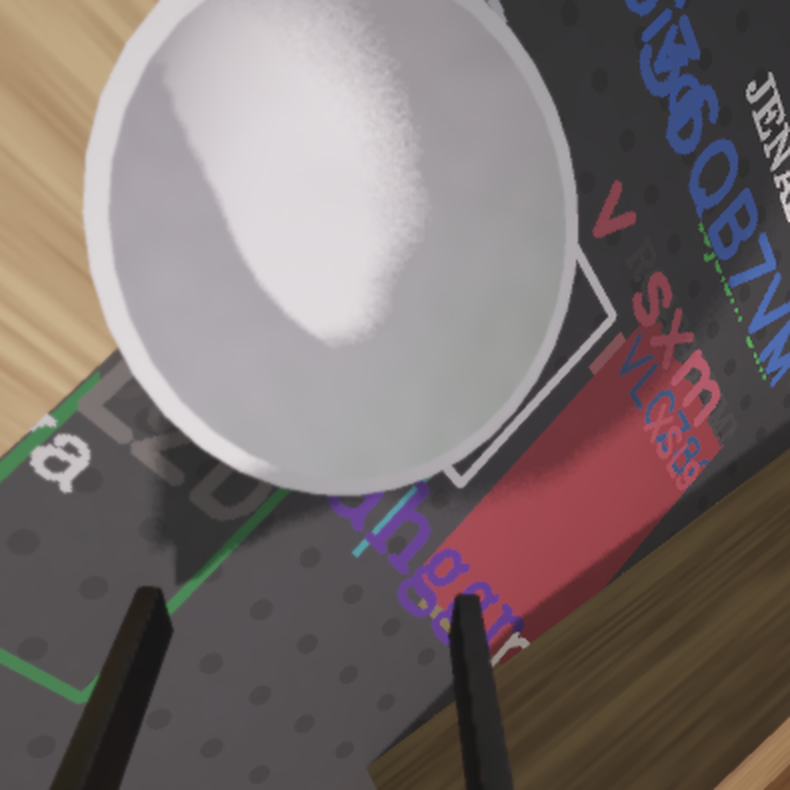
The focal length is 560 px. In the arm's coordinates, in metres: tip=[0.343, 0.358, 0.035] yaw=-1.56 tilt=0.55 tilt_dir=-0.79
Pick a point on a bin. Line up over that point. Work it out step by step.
Bin: at (735, 679)
Spot straight below the gripper: (281, 561)
Offset right in the image ≈ 0.104 m
Offset up in the image ≈ -0.030 m
Image right, in the arm's axes = (cos(yaw), sin(yaw)) = (cos(-1.56), sin(-1.56)) = (0.011, -1.000)
Image up, in the arm's axes = (-sin(yaw), cos(yaw)) = (1.000, 0.011)
Move = offset right × image right + offset up × image up = 0.104 × (0.011, -1.000) + (-0.030) × (1.000, 0.011) = (-0.029, -0.104) m
New position = tip + move = (0.343, 0.358) + (-0.029, -0.104) = (0.314, 0.254) m
Distance to move = √((-0.029)² + (-0.104)²) = 0.108 m
Lined up before the move (within 0.02 m)? 0.108 ≥ 0.02, so no
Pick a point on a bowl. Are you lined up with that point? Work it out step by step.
Bowl: at (331, 217)
Spot straight below the gripper: (281, 561)
Offset right in the image ≈ 0.010 m
Offset up in the image ≈ 0.077 m
Image right, in the arm's axes = (cos(yaw), sin(yaw)) = (cos(-1.56), sin(-1.56)) = (0.011, -1.000)
Image up, in the arm's axes = (-sin(yaw), cos(yaw)) = (1.000, 0.011)
Move = offset right × image right + offset up × image up = 0.010 × (0.011, -1.000) + 0.077 × (1.000, 0.011) = (0.077, -0.009) m
New position = tip + move = (0.343, 0.358) + (0.077, -0.009) = (0.420, 0.349) m
Distance to move = √(0.077² + (-0.009)²) = 0.078 m
Lined up (within 0.02 m)? 0.078 ≥ 0.02, so no
